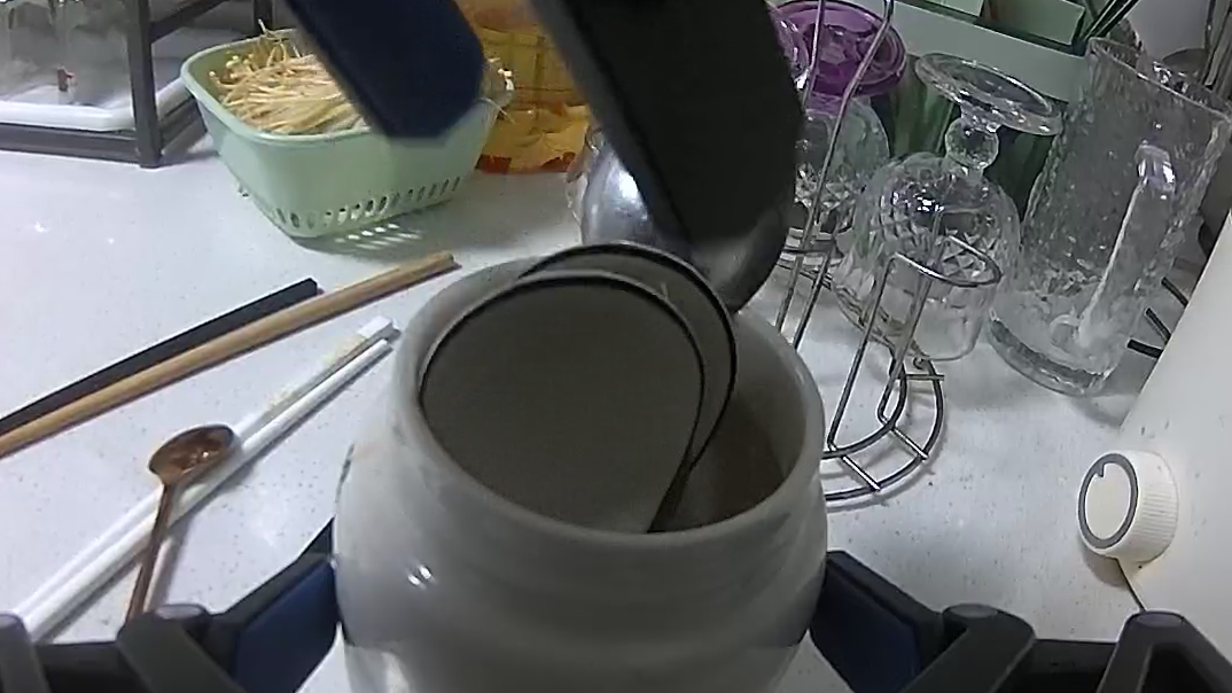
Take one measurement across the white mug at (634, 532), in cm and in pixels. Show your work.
Real size ≈ 6.9 cm
Opposite edges: (335, 532), (826, 532)
Size in the image = 826 − 335 = 491 px
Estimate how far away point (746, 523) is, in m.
0.099
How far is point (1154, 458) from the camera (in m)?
0.247
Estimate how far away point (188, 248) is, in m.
0.354
